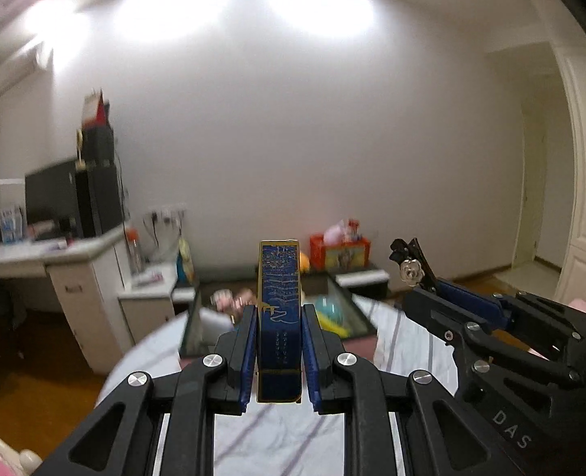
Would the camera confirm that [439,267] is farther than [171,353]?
Yes

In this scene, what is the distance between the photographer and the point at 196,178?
1.31 meters

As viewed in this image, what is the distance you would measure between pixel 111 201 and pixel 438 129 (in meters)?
2.26

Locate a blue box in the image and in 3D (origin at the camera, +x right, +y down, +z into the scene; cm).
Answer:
(279, 305), at (-0.6, 3.1, 11.1)

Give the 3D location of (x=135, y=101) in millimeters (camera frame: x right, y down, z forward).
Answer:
(-908, -824, 1098)

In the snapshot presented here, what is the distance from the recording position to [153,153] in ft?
3.98

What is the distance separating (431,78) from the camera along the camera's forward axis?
146.7 centimetres

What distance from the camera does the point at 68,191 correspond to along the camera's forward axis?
976mm

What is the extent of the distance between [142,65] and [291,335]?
169.5 centimetres

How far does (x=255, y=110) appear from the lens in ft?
4.24

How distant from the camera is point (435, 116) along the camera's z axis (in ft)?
5.11

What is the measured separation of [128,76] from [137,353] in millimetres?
1568

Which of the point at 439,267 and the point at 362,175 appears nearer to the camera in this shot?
the point at 362,175

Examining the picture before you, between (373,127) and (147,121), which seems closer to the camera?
(147,121)

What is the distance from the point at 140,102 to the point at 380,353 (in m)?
1.61

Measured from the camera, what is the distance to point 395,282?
1.82 metres

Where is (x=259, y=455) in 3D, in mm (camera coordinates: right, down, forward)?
(-30, 224, 184)

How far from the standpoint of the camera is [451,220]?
1.82 meters
